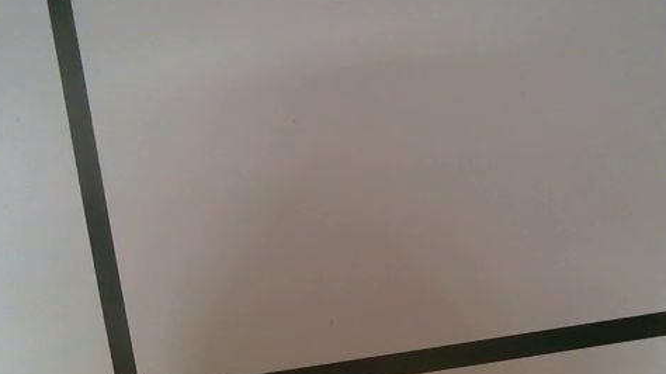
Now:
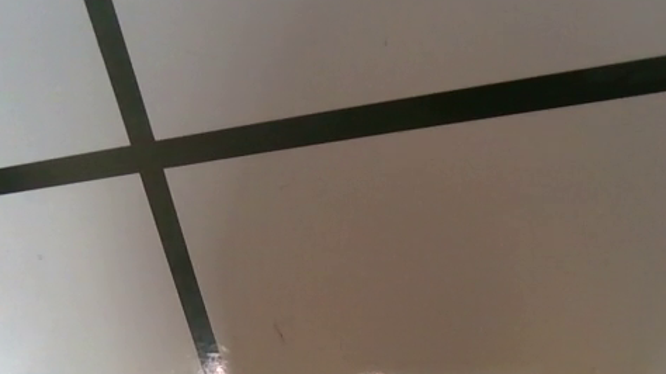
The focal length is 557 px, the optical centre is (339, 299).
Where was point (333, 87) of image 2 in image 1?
[291, 353]
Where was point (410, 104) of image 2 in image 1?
[350, 365]
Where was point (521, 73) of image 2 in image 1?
[429, 344]
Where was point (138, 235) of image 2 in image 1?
out of view
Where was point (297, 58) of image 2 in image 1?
[264, 332]
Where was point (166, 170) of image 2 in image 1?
out of view
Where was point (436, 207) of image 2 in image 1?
out of view
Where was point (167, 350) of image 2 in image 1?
out of view
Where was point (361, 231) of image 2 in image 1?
out of view
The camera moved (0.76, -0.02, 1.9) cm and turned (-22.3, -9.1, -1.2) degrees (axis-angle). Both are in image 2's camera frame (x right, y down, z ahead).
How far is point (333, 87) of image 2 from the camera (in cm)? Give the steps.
Same point in image 1: (291, 353)
Lens distortion: small
Corrected for the turn = (291, 353) rotated by (22.3, 9.1, 1.2) degrees = (382, 131)
Shift in x = 382 - 333 = 49 px
Pixels from centre = 382 - 339 = 43 px
Depth = (focal length × move right - pixels from centre × move ahead) / shift = (557 × 0.76 - 43 × 1.9) / 49 = (423.32 - 81.7) / 49 = 341.62 / 49 = 7.0 cm
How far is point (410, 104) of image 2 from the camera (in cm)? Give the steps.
Same point in image 1: (350, 365)
Lens distortion: small
Corrected for the turn = (350, 365) rotated by (22.3, 9.1, 1.2) degrees = (443, 144)
Shift in y = 144 - 104 = 40 px
Pixels from centre = 144 - 299 = -155 px
Depth = (focal length × move down - pixels from centre × move ahead) / shift = (557 × (-0.02) - (-155) × 1.9) / 40 = (-11.14 - (-294.5)) / 40 = 283.36 / 40 = 7.1 cm
